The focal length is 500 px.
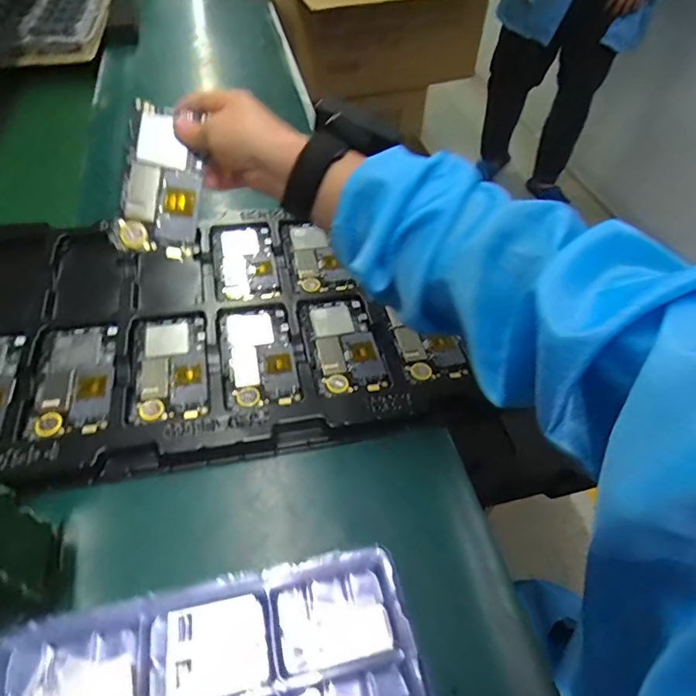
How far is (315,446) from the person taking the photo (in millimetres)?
441

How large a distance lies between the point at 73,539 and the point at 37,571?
0.049 metres

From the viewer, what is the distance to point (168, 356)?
0.481 meters

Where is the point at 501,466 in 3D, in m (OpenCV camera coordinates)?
(0.183, 0.141, 0.598)

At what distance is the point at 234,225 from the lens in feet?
2.025

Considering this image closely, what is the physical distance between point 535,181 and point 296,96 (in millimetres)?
1684

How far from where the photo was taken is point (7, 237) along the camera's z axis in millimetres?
569

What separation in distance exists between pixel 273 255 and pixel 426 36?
2.874 ft

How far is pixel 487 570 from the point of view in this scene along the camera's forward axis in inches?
14.54

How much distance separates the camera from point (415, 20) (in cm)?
109.5

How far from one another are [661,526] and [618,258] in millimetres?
150

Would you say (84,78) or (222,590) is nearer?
(222,590)

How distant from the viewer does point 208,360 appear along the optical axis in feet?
1.583

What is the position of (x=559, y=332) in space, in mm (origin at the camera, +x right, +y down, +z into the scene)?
(102, -8, 240)

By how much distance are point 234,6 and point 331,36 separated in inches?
17.17

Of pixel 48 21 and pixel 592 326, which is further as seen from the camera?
pixel 48 21

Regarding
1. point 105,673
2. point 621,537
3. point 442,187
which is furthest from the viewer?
point 442,187

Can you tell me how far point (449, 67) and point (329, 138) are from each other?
1180 mm

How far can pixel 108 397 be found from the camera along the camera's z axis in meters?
0.442

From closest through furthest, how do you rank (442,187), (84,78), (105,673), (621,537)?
(621,537), (105,673), (442,187), (84,78)

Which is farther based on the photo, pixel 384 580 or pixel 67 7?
pixel 67 7

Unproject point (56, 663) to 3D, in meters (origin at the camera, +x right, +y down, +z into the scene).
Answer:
(-0.142, 0.154, 0.243)

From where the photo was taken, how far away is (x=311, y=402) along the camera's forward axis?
1.486 feet
